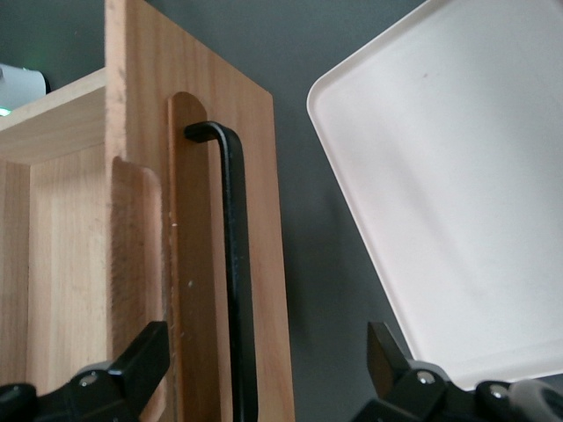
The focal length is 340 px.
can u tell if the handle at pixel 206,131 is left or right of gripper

Looks like left.

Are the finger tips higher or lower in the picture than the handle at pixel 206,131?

In the picture, the finger tips appear lower than the handle at pixel 206,131.

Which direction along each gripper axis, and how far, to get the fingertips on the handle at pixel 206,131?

It's 30 mm left, 91 mm up and 27 mm forward in the gripper's frame.

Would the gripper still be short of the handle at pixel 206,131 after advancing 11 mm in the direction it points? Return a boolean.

True

